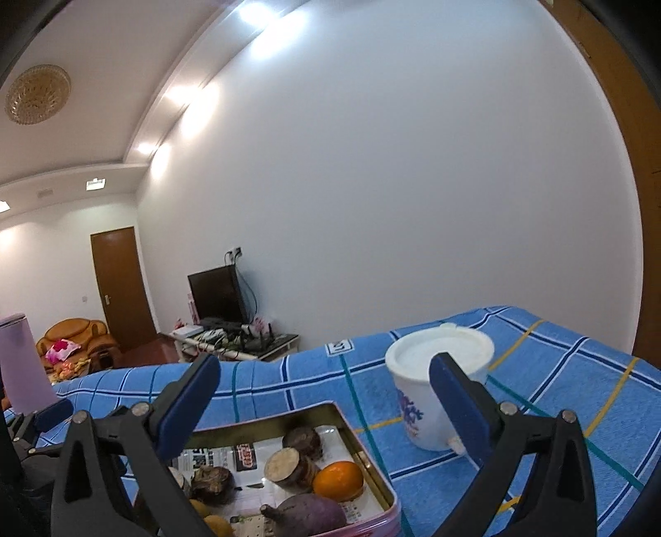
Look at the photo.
What is the depth value of the spot at pixel (278, 420)?
[A] 0.466 m [B] 0.233 m [C] 0.058 m [D] 0.117 m
[B]
The spot at pixel (191, 162) or the spot at pixel (400, 352): which one is farther away from the camera?
[A] the spot at pixel (400, 352) [B] the spot at pixel (191, 162)
[B]
Guess how far the spot at pixel (528, 331) is from the lens.
[A] 0.164 m [B] 0.236 m
[B]
At what distance from the camera does the spot at pixel (411, 225) appear?
[A] 0.589 m [B] 0.325 m [C] 1.065 m [D] 1.926 m
[C]
Checking: how far is the spot at pixel (534, 227) from my camera right now?
[A] 2.804 m [B] 1.429 m [C] 0.728 m
[C]
